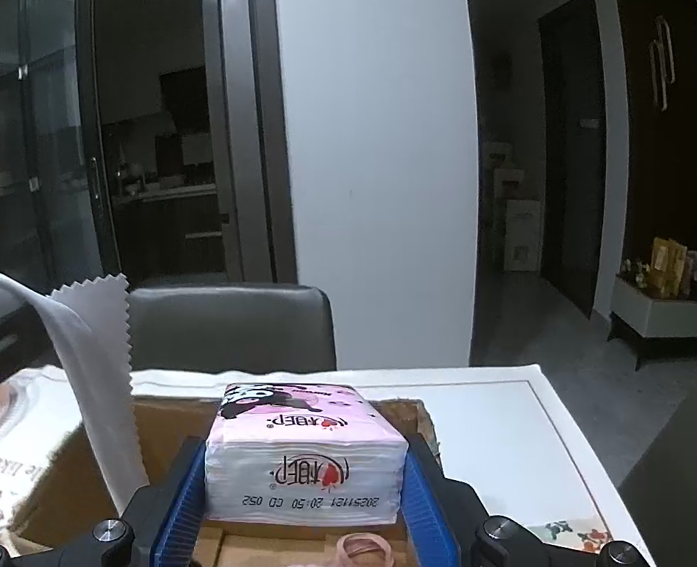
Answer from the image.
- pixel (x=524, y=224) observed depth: 10.7 feet
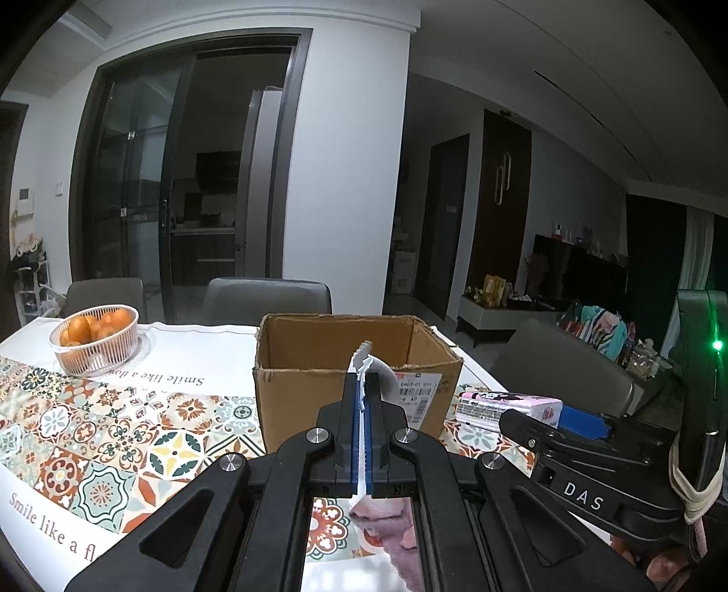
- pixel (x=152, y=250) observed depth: 4.4 feet
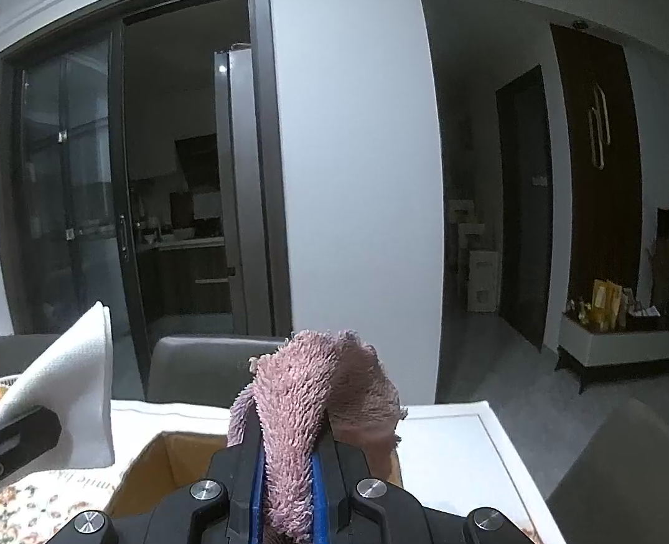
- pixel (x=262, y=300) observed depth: 5.2 feet
